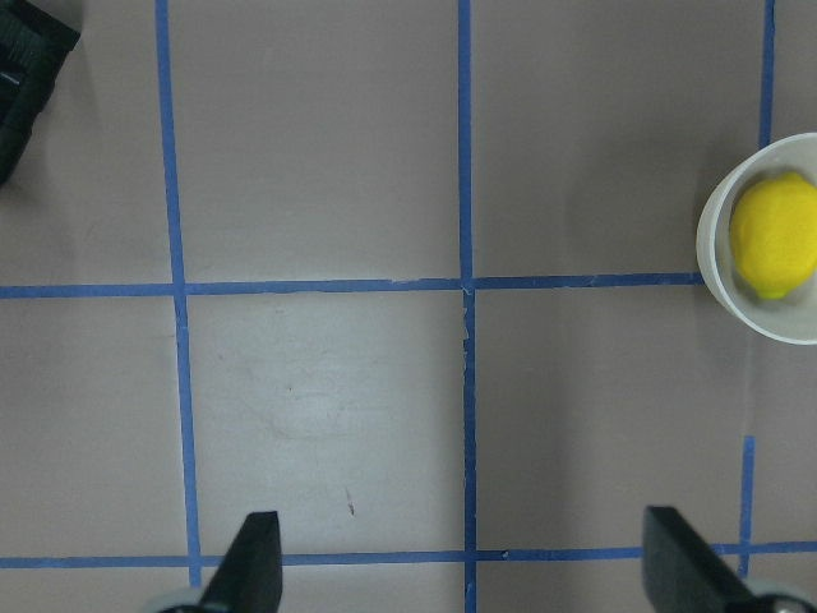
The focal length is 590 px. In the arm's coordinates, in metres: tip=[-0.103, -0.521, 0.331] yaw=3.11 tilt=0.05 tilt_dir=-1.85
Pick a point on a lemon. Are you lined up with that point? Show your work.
Lemon: at (772, 230)
Where the gripper would land: (425, 351)
Error right in the image ~ 0.260 m
Error up in the image ~ 0.092 m
Image right, in the arm's axes = (cos(yaw), sin(yaw)) = (cos(3.11), sin(3.11)) = (-1.000, 0.032)
Image up, in the arm's axes = (-sin(yaw), cos(yaw)) = (-0.032, -1.000)
Move = error right * image right + error up * image up = 0.260 * (-1.000, 0.032) + 0.092 * (-0.032, -1.000) = (-0.263, -0.084) m
Target = tip + move = (-0.103, -0.521) + (-0.263, -0.084) = (-0.366, -0.605) m
Length of the move = sqrt((-0.263)**2 + (-0.084)**2) = 0.276 m
Lined up (within 0.02 m)? 0.276 >= 0.02, so no
